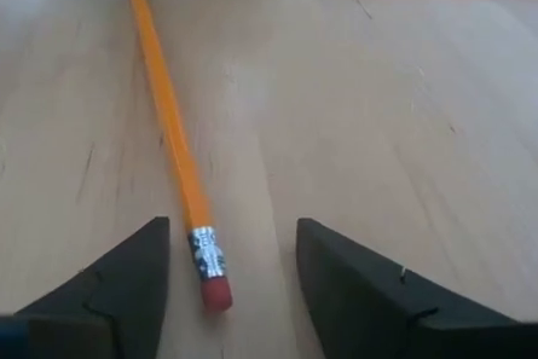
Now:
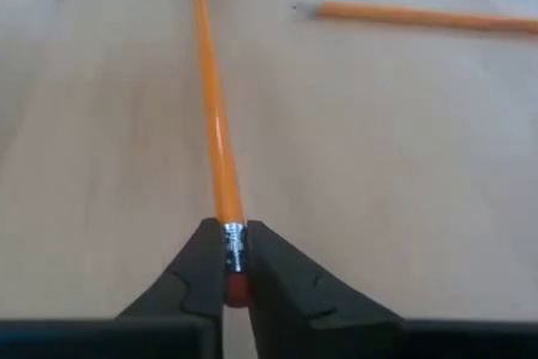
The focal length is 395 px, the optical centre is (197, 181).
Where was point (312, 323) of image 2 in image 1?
on the gripper
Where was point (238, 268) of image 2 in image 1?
on the gripper
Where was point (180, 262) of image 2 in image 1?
on the gripper
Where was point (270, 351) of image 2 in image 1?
on the gripper
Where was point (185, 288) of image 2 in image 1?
on the gripper
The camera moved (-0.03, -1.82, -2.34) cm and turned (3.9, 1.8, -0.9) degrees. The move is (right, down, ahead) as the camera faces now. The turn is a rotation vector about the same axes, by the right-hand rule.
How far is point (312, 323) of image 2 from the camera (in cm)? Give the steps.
Match in image 1: it moves with the camera, so can't triangulate
Depth ≈ 5.8 cm
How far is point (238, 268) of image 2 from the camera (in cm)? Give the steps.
Match in image 1: it moves with the camera, so can't triangulate
Depth ≈ 9.7 cm
